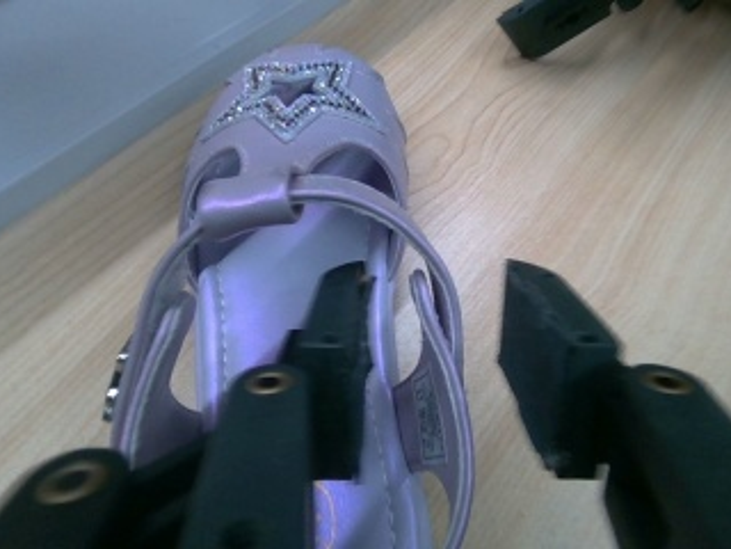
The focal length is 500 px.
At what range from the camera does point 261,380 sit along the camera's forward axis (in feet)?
0.234

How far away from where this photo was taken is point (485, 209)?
17.6 cm

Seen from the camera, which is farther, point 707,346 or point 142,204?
point 142,204

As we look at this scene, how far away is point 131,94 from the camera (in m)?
0.192

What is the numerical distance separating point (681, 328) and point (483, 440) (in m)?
0.076

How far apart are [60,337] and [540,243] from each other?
15.6 centimetres

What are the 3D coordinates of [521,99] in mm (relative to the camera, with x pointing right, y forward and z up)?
(66, 206, 74)

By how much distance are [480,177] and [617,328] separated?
0.235 ft

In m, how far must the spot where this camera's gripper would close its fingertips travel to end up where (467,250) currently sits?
0.061

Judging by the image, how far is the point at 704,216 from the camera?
0.176 meters

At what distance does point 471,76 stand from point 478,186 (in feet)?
0.202

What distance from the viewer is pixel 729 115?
20.2 centimetres

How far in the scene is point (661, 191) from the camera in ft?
0.595

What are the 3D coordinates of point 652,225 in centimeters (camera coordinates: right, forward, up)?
(10.3, 17.3, 1.8)

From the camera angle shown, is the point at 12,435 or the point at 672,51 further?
the point at 672,51

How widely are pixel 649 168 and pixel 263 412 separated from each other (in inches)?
7.23

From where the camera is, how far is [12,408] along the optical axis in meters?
0.141

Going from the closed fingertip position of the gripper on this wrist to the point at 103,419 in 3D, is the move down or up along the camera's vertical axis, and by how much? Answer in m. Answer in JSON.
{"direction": "down", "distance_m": 0.033}

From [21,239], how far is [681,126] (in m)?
0.252

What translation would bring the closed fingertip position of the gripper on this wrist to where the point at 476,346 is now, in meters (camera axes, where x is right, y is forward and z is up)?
(0.020, 0.038, -0.015)

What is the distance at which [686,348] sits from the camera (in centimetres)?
15.0

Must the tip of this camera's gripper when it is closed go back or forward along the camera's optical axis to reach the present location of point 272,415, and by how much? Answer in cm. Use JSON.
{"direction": "back", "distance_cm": 4.9}

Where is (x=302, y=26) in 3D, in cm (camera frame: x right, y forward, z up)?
(-2.9, 22.8, 11.4)

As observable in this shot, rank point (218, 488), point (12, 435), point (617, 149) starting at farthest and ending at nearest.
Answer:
point (617, 149) → point (12, 435) → point (218, 488)

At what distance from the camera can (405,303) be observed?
16.0 cm

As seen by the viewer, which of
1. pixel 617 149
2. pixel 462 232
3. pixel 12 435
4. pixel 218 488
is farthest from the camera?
pixel 617 149

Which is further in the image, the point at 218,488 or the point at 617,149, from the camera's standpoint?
the point at 617,149
